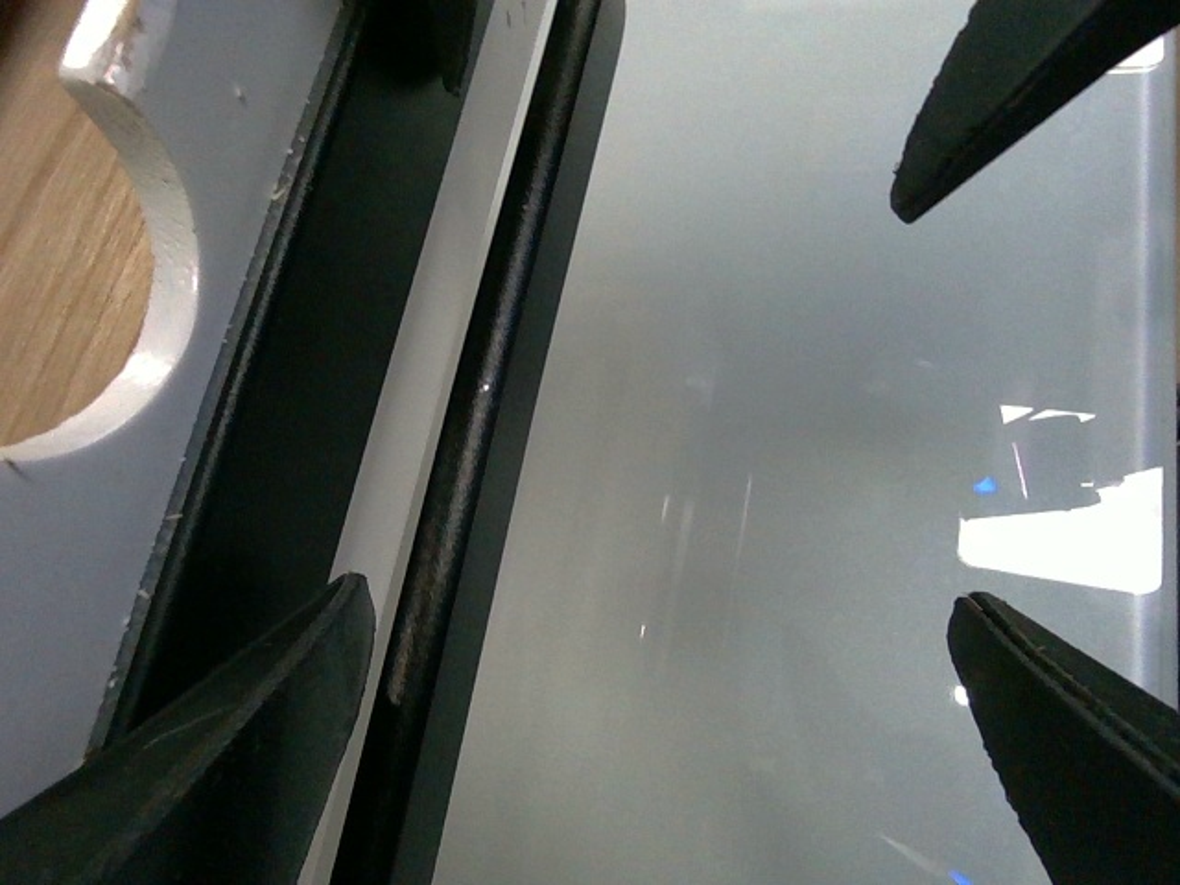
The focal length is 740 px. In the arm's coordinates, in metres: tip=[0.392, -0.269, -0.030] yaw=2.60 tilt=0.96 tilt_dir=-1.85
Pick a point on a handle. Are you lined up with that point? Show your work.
Handle: at (489, 408)
Where the gripper would land if lowered vertically: (769, 692)
Offset right in the picture: about -0.015 m
Offset up in the picture: about 0.020 m
Picture right, in the arm's axes = (cos(yaw), sin(yaw)) = (cos(2.60), sin(2.60)) = (-0.857, 0.516)
Picture up, in the arm's axes = (-sin(yaw), cos(yaw)) = (-0.516, -0.857)
Move = offset right * picture right + offset up * picture up = -0.015 * (-0.857, 0.516) + 0.020 * (-0.516, -0.857) = (0.003, -0.025) m
New position = tip + move = (0.392, -0.269) + (0.003, -0.025) = (0.395, -0.294) m
Length of the move = sqrt(0.003^2 + (-0.025)^2) = 0.025 m
Lined up (within 0.02 m)? 0.025 >= 0.02, so no
